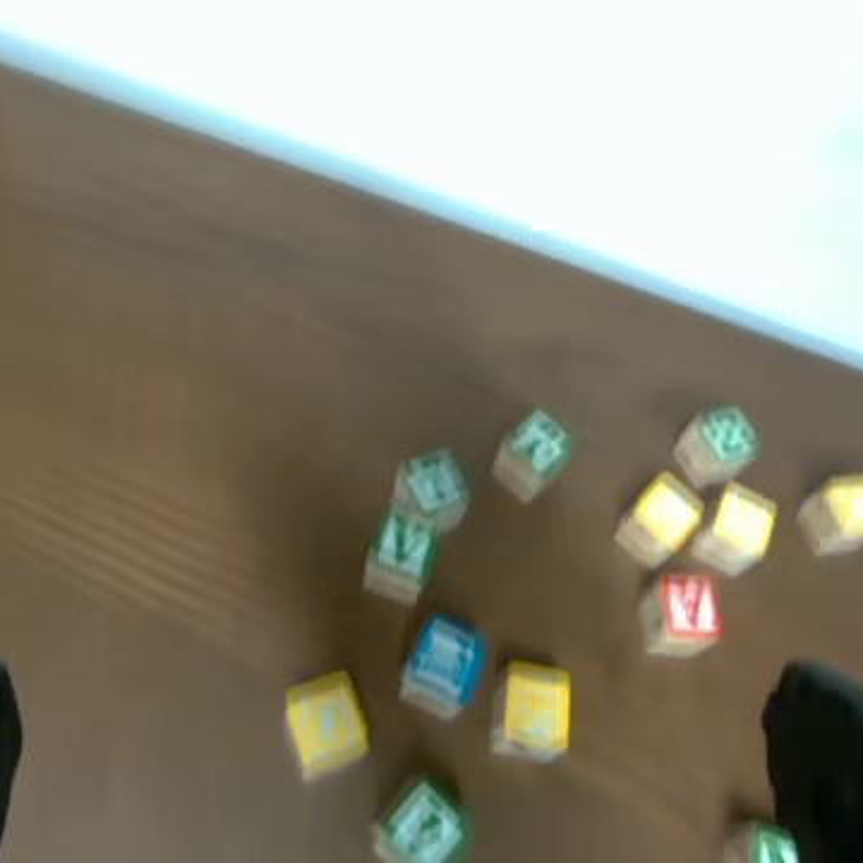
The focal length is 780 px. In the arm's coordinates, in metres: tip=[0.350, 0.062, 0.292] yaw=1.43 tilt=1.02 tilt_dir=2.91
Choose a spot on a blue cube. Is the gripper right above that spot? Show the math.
Blue cube: at (439, 682)
Going straight down, the gripper lands at: (276, 857)
Offset right in the picture ~ 0.068 m
Offset up in the picture ~ 0.073 m
Picture right, in the arm's axes = (cos(yaw), sin(yaw)) = (cos(1.43), sin(1.43)) = (0.140, 0.990)
Picture up, in the arm's axes = (-sin(yaw), cos(yaw)) = (-0.990, 0.140)
Move = offset right * picture right + offset up * picture up = 0.068 * (0.140, 0.990) + 0.073 * (-0.990, 0.140) = (-0.063, 0.078) m
New position = tip + move = (0.350, 0.062) + (-0.063, 0.078) = (0.287, 0.140) m
Distance to move = sqrt((-0.063)**2 + 0.078**2) = 0.100 m
Lined up (within 0.02 m)? 0.100 >= 0.02, so no
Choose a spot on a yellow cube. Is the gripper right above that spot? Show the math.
Yellow cube: at (530, 734)
Going straight down, the gripper lands at: (276, 857)
Offset right in the picture ~ 0.111 m
Offset up in the picture ~ 0.051 m
Picture right, in the arm's axes = (cos(yaw), sin(yaw)) = (cos(1.43), sin(1.43)) = (0.140, 0.990)
Picture up, in the arm's axes = (-sin(yaw), cos(yaw)) = (-0.990, 0.140)
Move = offset right * picture right + offset up * picture up = 0.111 * (0.140, 0.990) + 0.051 * (-0.990, 0.140) = (-0.035, 0.117) m
New position = tip + move = (0.350, 0.062) + (-0.035, 0.117) = (0.315, 0.179) m
Distance to move = sqrt((-0.035)**2 + 0.117**2) = 0.122 m
Lined up (within 0.02 m)? 0.122 >= 0.02, so no
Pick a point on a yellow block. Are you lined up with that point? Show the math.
Yellow block: at (670, 507)
Going straight down, the gripper lands at: (276, 857)
Offset right in the picture ~ 0.201 m
Offset up in the picture ~ 0.175 m
Picture right, in the arm's axes = (cos(yaw), sin(yaw)) = (cos(1.43), sin(1.43)) = (0.140, 0.990)
Picture up, in the arm's axes = (-sin(yaw), cos(yaw)) = (-0.990, 0.140)
Move = offset right * picture right + offset up * picture up = 0.201 * (0.140, 0.990) + 0.175 * (-0.990, 0.140) = (-0.145, 0.223) m
New position = tip + move = (0.350, 0.062) + (-0.145, 0.223) = (0.205, 0.285) m
Distance to move = sqrt((-0.145)**2 + 0.223**2) = 0.266 m
Lined up (within 0.02 m)? 0.266 >= 0.02, so no
